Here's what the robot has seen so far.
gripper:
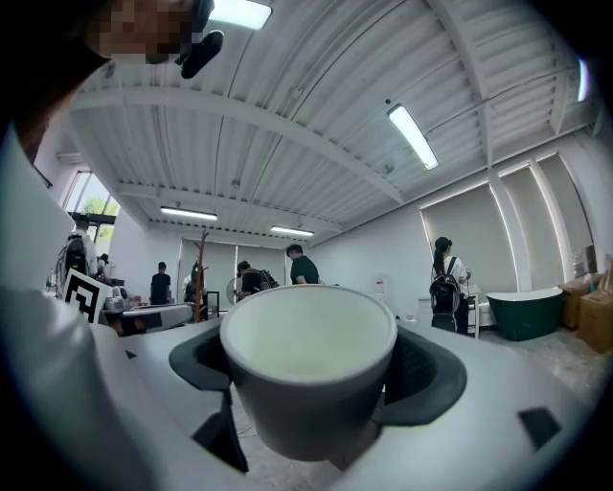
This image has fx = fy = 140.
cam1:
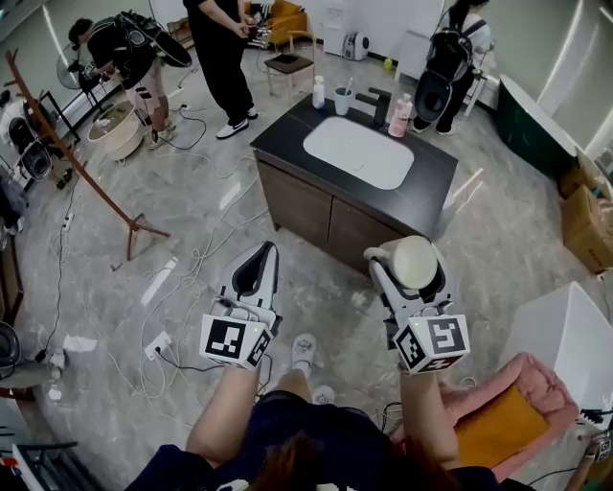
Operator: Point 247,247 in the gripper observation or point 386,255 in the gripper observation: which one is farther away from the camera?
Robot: point 247,247 in the gripper observation
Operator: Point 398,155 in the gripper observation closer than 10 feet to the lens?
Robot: yes
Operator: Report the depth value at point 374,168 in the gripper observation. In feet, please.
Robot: roughly 7.2 feet
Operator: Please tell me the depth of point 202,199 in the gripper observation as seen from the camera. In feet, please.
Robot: roughly 8.5 feet
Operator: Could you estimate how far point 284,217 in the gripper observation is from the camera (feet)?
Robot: roughly 11.9 feet
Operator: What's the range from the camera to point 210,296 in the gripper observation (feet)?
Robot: roughly 11.9 feet
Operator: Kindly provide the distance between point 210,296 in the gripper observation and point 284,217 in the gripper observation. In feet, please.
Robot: roughly 10.3 feet
